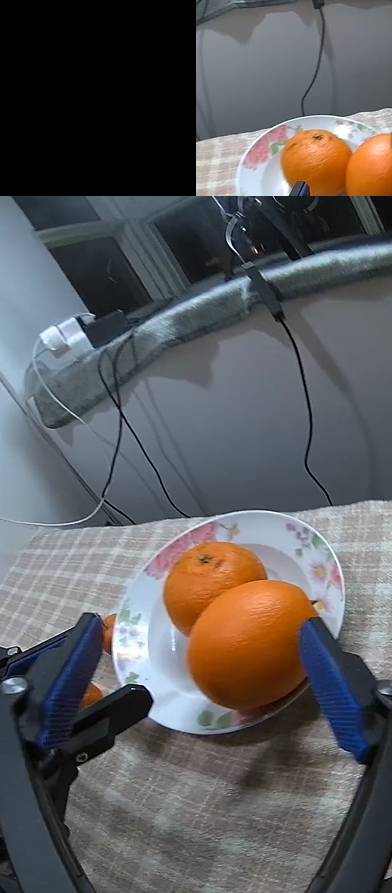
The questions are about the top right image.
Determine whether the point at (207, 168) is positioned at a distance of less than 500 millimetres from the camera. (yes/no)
Yes.
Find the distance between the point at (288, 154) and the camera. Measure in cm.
Maybe 19.9 centimetres.
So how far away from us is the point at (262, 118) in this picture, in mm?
Its depth is about 491 millimetres.
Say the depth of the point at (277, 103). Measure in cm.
I'd estimate 47.6 centimetres.
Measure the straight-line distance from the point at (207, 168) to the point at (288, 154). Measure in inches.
Somewhere around 5.2 inches.
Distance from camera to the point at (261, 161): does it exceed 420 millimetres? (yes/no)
No.
